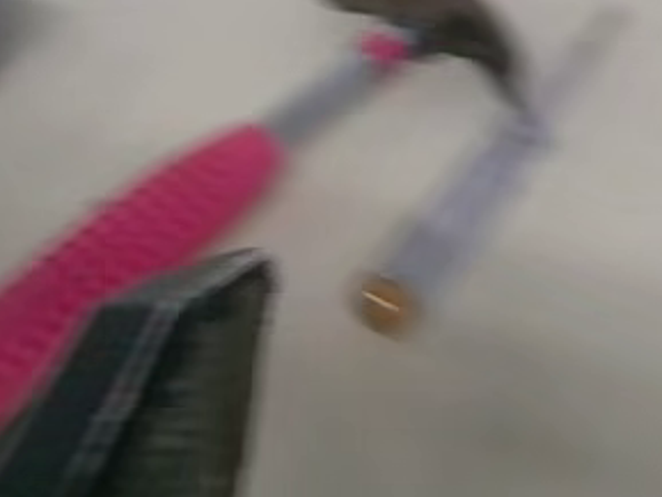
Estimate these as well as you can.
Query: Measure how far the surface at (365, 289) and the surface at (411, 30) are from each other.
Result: 0.090 m
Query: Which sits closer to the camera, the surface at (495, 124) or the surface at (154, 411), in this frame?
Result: the surface at (154, 411)
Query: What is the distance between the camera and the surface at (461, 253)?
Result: 0.192 m
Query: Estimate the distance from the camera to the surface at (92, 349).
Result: 0.073 m
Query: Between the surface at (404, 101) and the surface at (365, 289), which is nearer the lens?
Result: the surface at (365, 289)
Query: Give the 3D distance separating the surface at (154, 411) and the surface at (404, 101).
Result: 0.168 m
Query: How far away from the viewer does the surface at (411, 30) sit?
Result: 0.243 m
